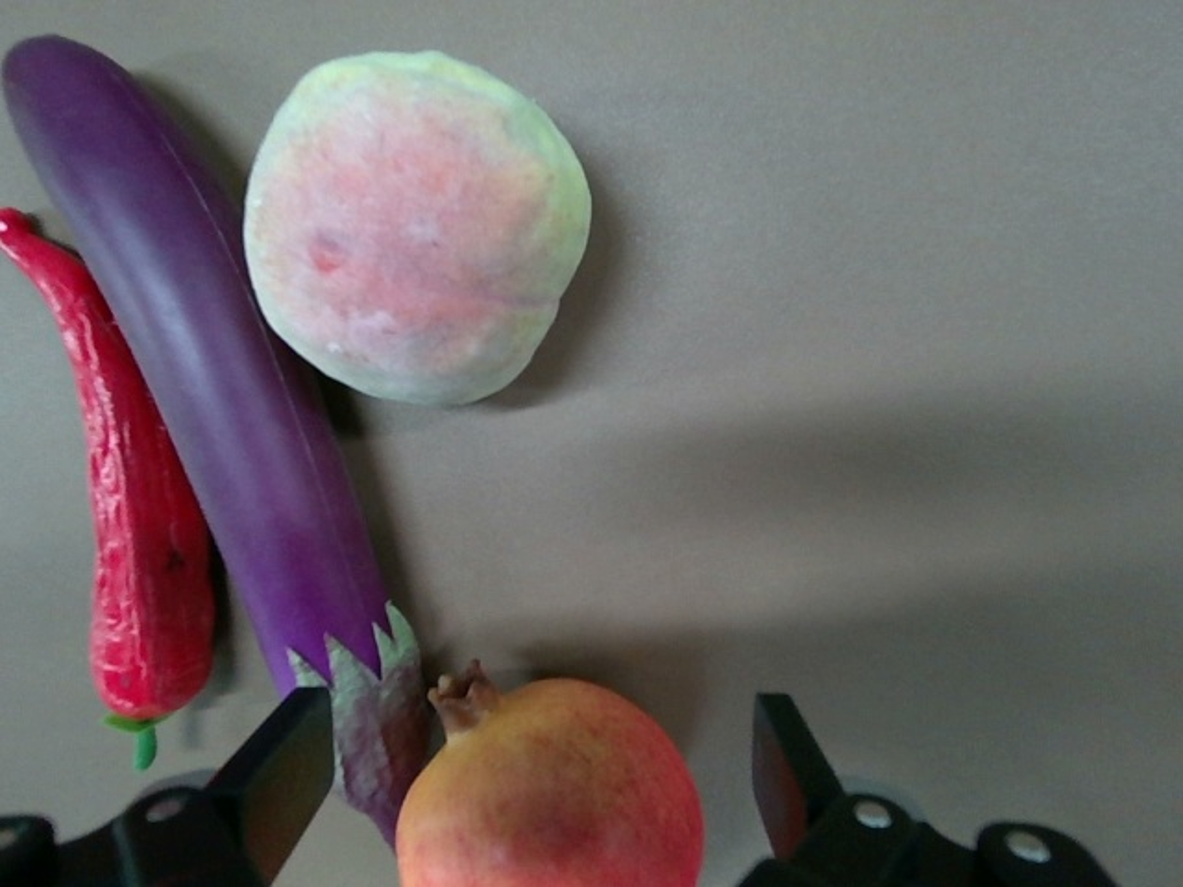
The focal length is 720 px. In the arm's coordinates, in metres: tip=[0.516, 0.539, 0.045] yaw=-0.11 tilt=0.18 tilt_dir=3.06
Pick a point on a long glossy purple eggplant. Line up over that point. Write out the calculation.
Long glossy purple eggplant: pixel (154, 222)
Going straight down, the gripper lands at: (588, 626)
Offset right in the image ≈ -0.101 m
Offset up in the image ≈ 0.115 m
Image right, in the arm's axes = (cos(yaw), sin(yaw)) = (cos(-0.11), sin(-0.11)) = (0.994, -0.110)
Image up, in the arm's axes = (-sin(yaw), cos(yaw)) = (0.110, 0.994)
Move = offset right × image right + offset up × image up = -0.101 × (0.994, -0.110) + 0.115 × (0.110, 0.994) = (-0.088, 0.125) m
Goal = tip + move = (0.516, 0.539) + (-0.088, 0.125) = (0.428, 0.664) m
Distance to move = √((-0.088)² + 0.125²) = 0.153 m
Already lined up (within 0.02 m)? 0.153 ≥ 0.02, so no
